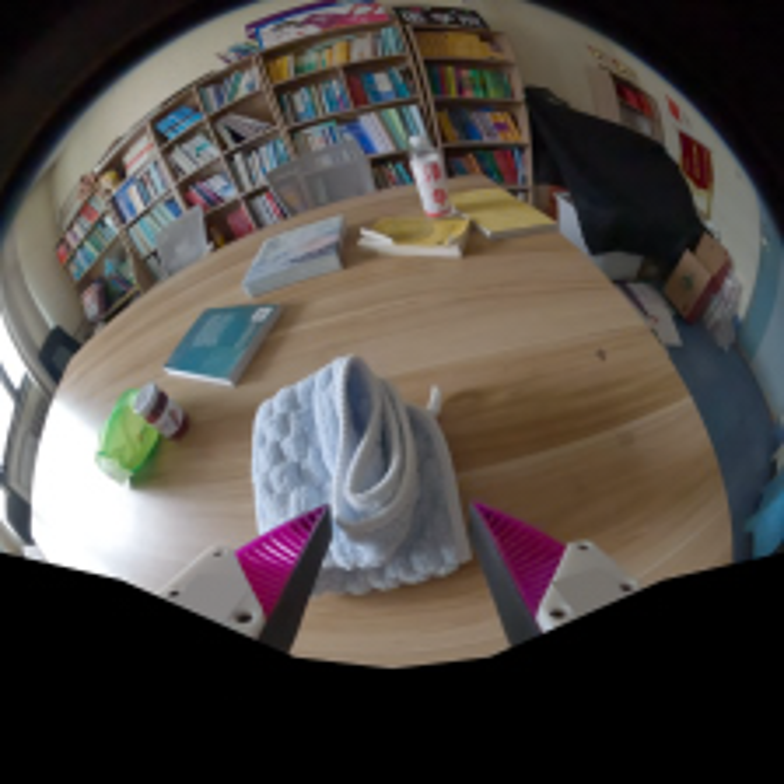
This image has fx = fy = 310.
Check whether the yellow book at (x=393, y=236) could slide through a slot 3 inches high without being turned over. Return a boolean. true
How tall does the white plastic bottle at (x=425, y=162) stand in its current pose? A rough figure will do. roughly 8 inches
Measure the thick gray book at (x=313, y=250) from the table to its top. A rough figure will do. roughly 2 inches
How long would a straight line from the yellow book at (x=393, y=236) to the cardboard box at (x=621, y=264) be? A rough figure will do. roughly 61 inches
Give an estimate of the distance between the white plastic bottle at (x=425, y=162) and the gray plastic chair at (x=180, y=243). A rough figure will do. roughly 74 inches
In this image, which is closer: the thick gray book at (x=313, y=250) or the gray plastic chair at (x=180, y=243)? the thick gray book
